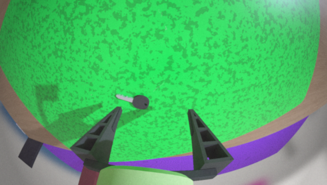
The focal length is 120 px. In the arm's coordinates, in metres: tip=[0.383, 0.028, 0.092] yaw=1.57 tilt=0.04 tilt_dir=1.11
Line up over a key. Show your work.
Key: at (136, 100)
Spot straight below the gripper: (155, 93)
Offset right in the picture ~ -0.022 m
Offset up in the picture ~ -0.008 m
Picture right, in the arm's axes = (cos(yaw), sin(yaw)) = (cos(1.57), sin(1.57)) = (0.001, 1.000)
Picture up, in the arm's axes = (-sin(yaw), cos(yaw)) = (-1.000, 0.001)
Move = offset right * picture right + offset up * picture up = -0.022 * (0.001, 1.000) + (-0.008) * (-1.000, 0.001) = (0.008, -0.022) m
Goal = tip + move = (0.383, 0.028) + (0.008, -0.022) = (0.391, 0.006) m
Distance to move = sqrt(0.008**2 + (-0.022)**2) = 0.023 m
Lined up before moving (within 0.02 m)? 0.023 >= 0.02, so no
